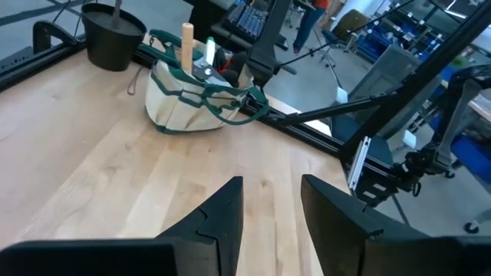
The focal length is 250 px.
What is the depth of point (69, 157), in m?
0.354
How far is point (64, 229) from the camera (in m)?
0.289
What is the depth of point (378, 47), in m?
5.091
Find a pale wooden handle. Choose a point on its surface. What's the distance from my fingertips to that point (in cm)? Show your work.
Where the fingertips would meet: pixel (270, 184), depth ≈ 11.0 cm
Pale wooden handle: pixel (186, 44), depth ≈ 36.8 cm
Ahead = object depth - fingertip depth = 36.8 - 11.0 = 25.8 cm
Right of the fingertips ≈ -10.2 cm
Down from the fingertips ≈ -16.1 cm
Distance = sqrt(ahead^2 + right^2 + down^2) = sqrt(25.8^2 + (-10.2)^2 + (-16.1)^2) = 32.1 cm
